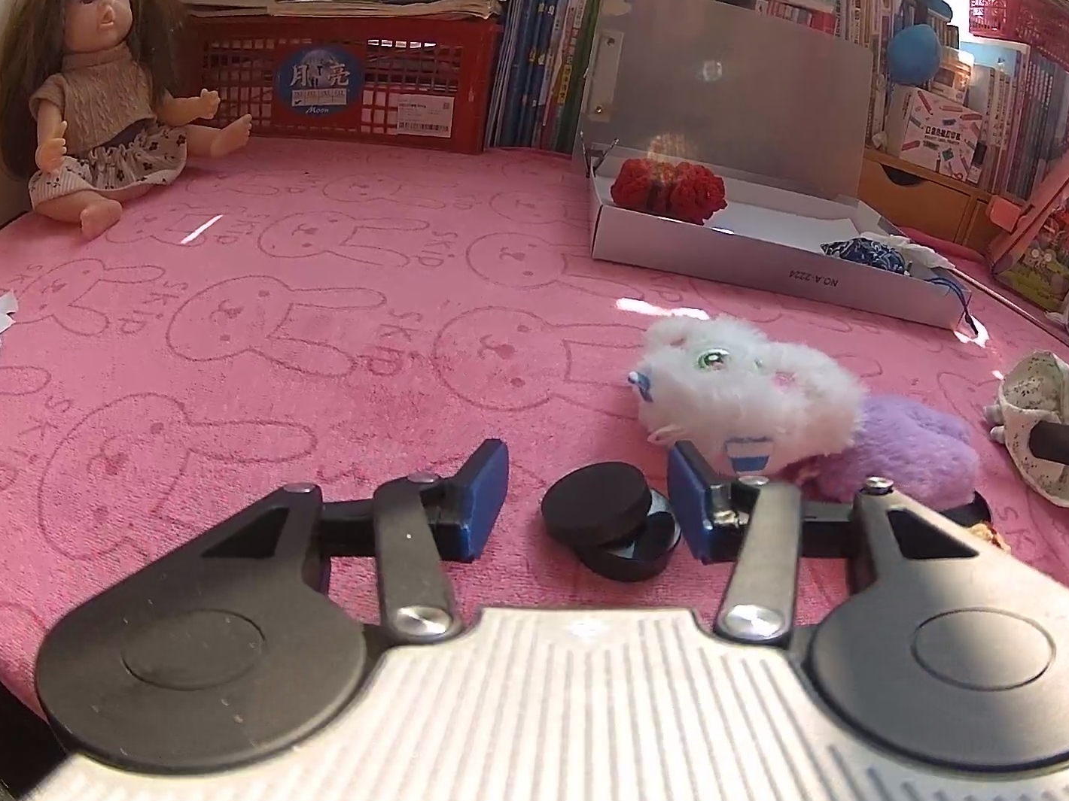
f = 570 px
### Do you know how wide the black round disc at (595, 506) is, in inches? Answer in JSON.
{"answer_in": 1.3}

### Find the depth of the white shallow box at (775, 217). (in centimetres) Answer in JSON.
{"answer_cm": 53.2}

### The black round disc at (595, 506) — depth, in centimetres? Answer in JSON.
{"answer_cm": 16.0}

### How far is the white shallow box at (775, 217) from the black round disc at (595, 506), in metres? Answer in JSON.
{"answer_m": 0.444}

